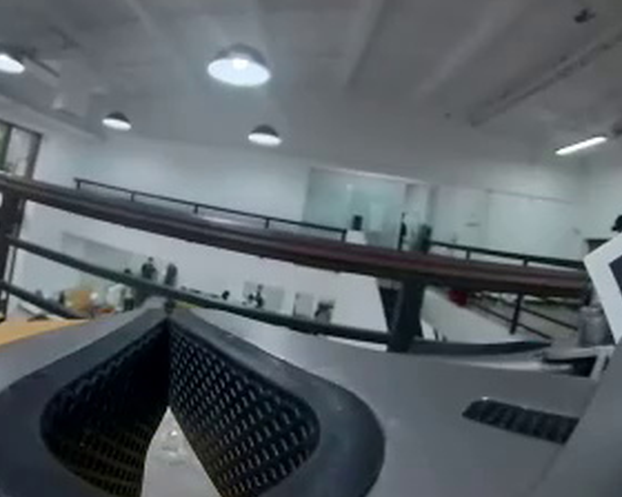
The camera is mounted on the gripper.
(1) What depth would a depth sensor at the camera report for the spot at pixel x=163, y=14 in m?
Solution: 3.16 meters
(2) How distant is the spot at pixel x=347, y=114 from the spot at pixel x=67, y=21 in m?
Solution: 4.89 meters
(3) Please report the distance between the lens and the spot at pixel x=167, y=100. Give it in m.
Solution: 5.35 meters
